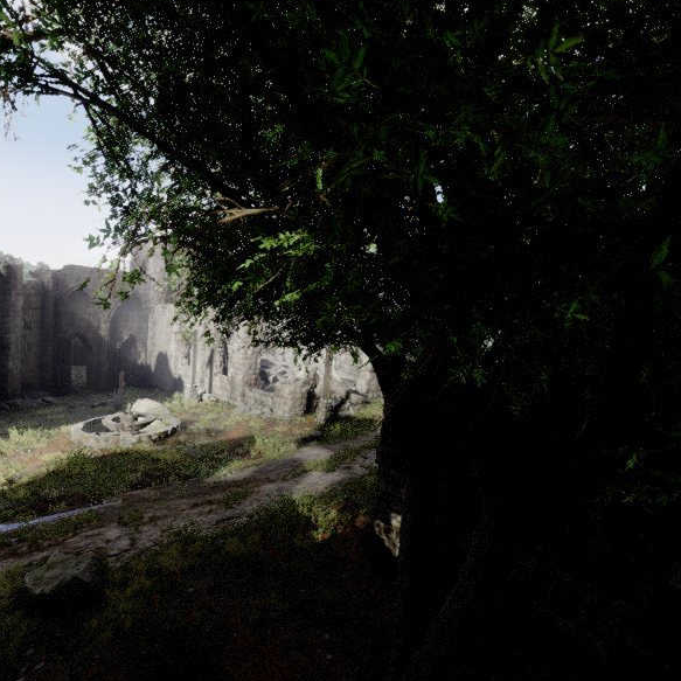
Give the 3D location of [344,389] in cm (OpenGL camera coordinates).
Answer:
(17, -326, -2476)

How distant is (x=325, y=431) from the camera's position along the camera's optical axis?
18667 millimetres

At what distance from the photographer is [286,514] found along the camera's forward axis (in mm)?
10471

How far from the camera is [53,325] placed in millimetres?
27953

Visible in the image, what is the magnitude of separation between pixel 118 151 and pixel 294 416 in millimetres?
18222

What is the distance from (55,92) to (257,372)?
22.3m

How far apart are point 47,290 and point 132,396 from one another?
411 inches

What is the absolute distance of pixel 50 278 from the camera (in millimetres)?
27316

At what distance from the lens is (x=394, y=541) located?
8.74m

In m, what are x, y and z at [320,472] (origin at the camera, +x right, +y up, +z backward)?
(-0.75, -4.77, -13.53)

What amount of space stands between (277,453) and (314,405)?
22.7ft

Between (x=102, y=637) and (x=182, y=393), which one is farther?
(x=182, y=393)

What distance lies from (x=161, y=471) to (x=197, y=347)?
15.3m

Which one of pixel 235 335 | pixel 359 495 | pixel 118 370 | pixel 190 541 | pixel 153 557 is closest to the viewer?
pixel 153 557

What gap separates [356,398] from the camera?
2393 cm

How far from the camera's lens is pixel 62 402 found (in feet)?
79.6

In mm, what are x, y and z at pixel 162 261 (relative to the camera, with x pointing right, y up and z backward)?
(-16178, 7186, -33959)

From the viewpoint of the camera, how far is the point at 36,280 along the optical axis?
26.0 meters

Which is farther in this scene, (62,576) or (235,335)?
(235,335)

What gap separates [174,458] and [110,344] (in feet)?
71.6

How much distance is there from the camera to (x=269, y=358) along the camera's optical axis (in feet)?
120

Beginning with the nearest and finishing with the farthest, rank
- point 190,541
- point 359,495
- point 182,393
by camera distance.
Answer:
1. point 190,541
2. point 359,495
3. point 182,393
